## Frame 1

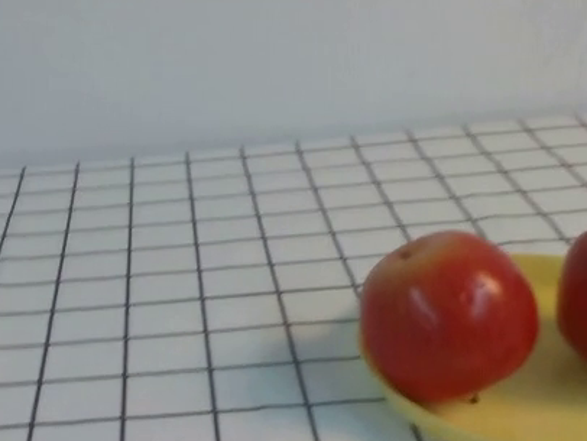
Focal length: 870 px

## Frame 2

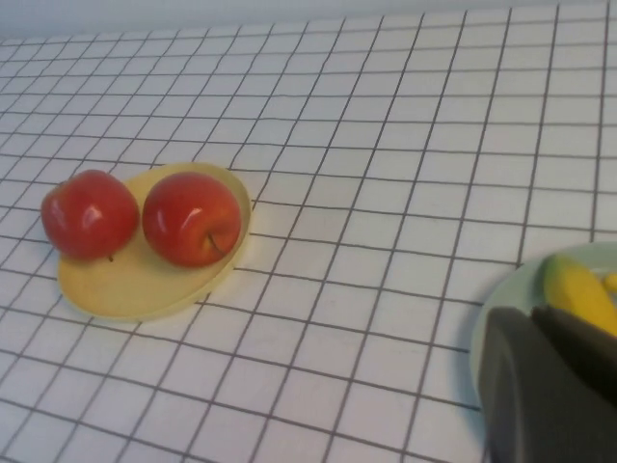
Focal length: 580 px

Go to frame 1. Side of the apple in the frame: right.
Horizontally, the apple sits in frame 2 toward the left.
